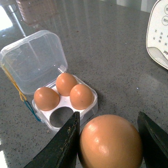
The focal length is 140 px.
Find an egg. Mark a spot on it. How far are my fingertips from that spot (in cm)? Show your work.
Where the fingertips would meet: pixel (105, 117), depth ≈ 10.0 cm
Egg: pixel (110, 143), depth ≈ 7.8 cm
Forward = object depth - fingertip depth = 7.8 - 10.0 = -2.2 cm
Right of the fingertips ≈ 0.1 cm
Down from the fingertips ≈ 1.0 cm
Distance = √(forward² + right² + down²) = √((-2.2)² + 0.1² + 1.0²) = 2.4 cm
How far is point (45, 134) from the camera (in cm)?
25.0
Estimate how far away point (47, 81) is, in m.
0.30
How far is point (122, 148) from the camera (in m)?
0.08
